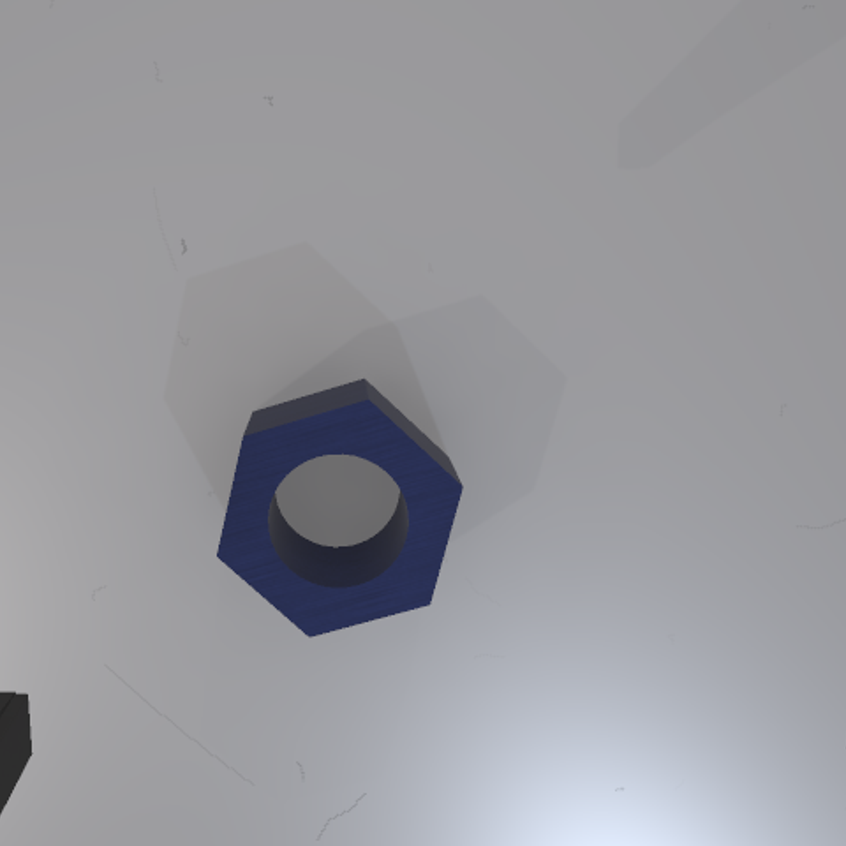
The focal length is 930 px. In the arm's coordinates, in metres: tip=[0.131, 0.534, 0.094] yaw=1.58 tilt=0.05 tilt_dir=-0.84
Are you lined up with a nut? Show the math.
Nut: at (339, 571)
Where the gripper would land: (391, 497)
Gap right in the picture ~ -0.010 m
Gap up in the picture ~ -0.010 m
Picture right, in the arm's axes = (cos(yaw), sin(yaw)) = (cos(1.58), sin(1.58)) = (-0.009, 1.000)
Picture up, in the arm's axes = (-sin(yaw), cos(yaw)) = (-1.000, -0.009)
Move = gap right * picture right + gap up * picture up = -0.010 * (-0.009, 1.000) + (-0.010) * (-1.000, -0.009) = (0.010, -0.010) m
New position = tip + move = (0.131, 0.534) + (0.010, -0.010) = (0.141, 0.524) m
Distance to move = sqrt(0.010**2 + (-0.010)**2) = 0.014 m
Lined up (within 0.02 m)? 0.014 < 0.02, so yes
